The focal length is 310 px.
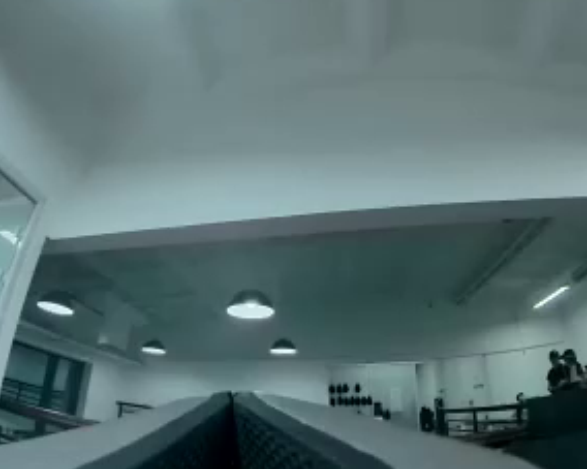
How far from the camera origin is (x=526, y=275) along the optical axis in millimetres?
5096

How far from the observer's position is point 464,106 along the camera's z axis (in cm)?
212.9

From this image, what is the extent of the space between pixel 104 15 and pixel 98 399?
6933mm

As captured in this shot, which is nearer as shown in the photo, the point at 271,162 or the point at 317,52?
the point at 271,162

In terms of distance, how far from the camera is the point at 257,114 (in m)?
2.315

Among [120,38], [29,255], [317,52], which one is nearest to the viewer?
[29,255]

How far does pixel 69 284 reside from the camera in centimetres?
423.7

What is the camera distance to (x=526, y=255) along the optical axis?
448.8 centimetres

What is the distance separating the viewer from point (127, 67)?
2.316 m

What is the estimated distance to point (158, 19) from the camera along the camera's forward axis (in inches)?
80.64

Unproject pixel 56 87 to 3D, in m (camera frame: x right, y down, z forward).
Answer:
(-2.045, -1.344, 2.138)

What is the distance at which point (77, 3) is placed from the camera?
5.781 feet

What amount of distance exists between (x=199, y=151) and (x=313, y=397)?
5.441 metres

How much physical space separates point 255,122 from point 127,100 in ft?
4.582

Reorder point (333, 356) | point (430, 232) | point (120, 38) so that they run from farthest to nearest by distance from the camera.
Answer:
point (333, 356), point (430, 232), point (120, 38)

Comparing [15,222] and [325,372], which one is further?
[325,372]

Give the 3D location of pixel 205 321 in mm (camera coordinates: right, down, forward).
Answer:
(-1749, 1777, 6028)

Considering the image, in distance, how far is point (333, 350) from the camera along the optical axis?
6007 millimetres

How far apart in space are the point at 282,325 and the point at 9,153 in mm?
5376

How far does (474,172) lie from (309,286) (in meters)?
3.590

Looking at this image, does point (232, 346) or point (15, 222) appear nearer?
point (15, 222)

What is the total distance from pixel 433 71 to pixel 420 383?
19.368ft

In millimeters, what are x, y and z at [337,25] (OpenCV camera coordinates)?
(417, -1717, 2352)
